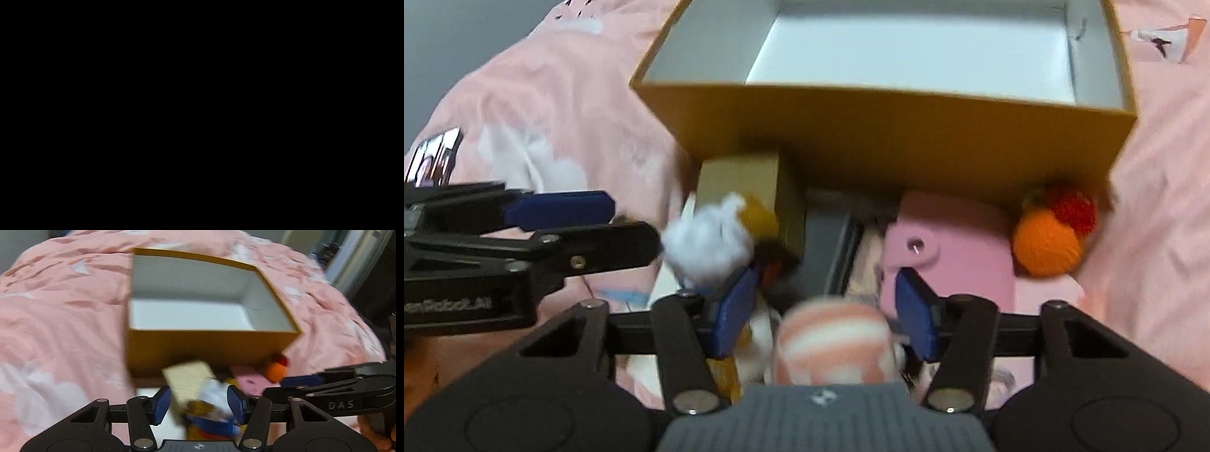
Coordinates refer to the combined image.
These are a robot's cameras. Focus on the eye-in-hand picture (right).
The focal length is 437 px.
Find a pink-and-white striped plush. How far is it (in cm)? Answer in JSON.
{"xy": [833, 340], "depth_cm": 16.0}
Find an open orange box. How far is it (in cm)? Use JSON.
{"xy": [891, 132], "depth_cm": 23.3}
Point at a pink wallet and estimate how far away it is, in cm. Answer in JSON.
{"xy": [955, 247], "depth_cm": 23.9}
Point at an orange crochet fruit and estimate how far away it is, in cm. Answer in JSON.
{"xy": [1047, 247], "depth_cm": 21.2}
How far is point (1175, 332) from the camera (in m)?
0.145
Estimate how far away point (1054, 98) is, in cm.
30.2
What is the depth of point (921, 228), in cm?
24.8
